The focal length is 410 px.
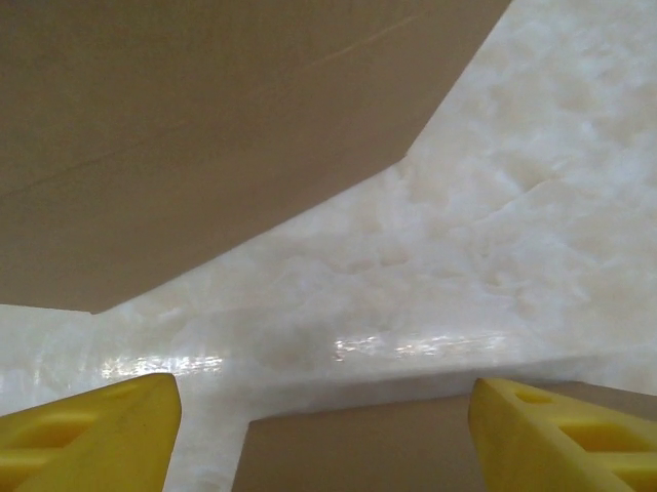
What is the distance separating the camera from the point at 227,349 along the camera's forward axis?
10.15 inches

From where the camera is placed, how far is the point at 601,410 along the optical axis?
7.3 centimetres

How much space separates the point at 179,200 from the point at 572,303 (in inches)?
10.97

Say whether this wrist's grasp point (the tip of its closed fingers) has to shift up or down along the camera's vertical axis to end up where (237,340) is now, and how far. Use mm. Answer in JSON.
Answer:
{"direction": "down", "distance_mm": 24}

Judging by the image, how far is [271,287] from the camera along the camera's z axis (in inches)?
10.53

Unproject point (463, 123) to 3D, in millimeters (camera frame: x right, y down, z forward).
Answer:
(107, -96, 305)

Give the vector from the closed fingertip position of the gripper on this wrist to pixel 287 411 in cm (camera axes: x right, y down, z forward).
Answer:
(-2.2, 6.9, 16.2)

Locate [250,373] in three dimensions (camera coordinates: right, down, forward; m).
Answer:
(-0.045, 0.079, 0.257)

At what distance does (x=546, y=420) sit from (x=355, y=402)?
20.5 centimetres

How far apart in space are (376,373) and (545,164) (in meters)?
0.20

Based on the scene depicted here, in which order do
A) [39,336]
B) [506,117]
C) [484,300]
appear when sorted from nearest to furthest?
1. [39,336]
2. [484,300]
3. [506,117]

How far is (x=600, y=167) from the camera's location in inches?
12.27

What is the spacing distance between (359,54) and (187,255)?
0.15m

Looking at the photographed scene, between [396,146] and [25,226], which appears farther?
[396,146]

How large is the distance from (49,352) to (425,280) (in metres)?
0.24

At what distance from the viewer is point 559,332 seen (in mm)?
285

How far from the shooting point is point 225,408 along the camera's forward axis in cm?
25.2

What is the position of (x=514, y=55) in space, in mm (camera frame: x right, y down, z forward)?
(155, -156, 321)

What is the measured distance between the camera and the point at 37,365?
0.799ft

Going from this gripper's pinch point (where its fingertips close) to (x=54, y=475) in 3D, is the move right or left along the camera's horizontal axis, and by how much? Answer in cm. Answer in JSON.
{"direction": "left", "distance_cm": 3.7}

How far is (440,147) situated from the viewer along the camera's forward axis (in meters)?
0.30

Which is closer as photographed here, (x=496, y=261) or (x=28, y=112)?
(x=28, y=112)

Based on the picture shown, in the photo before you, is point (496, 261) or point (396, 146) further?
point (496, 261)

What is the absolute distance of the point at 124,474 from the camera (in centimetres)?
7.0

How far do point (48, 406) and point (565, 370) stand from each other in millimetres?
308

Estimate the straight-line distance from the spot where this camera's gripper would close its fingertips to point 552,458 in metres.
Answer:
0.05

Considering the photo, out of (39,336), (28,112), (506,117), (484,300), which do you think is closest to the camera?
(28,112)
